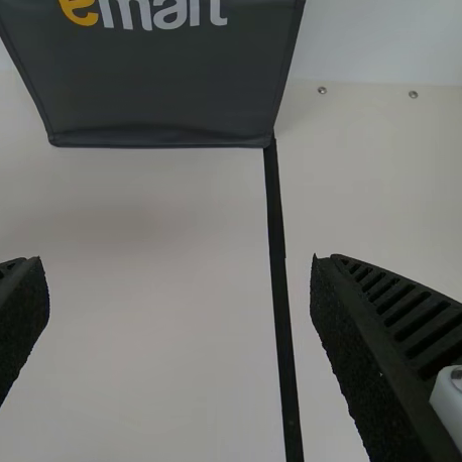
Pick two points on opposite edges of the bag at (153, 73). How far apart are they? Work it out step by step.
True size ≈ 28.9 cm
Endpoints: (20, 73), (286, 73)
Size in pixels = 286 - 20 = 266 px
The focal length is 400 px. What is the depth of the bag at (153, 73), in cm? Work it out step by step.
Depth = focal length * true size / size in pixels = 400 * 28.9 / 266 = 43.5 cm
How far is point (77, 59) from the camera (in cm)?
39.9
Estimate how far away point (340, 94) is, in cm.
59.1
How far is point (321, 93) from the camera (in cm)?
58.9
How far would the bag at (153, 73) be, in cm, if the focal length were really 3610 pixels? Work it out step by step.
Depth = focal length * true size / size in pixels = 3610 * 28.9 / 266 = 392.2 cm
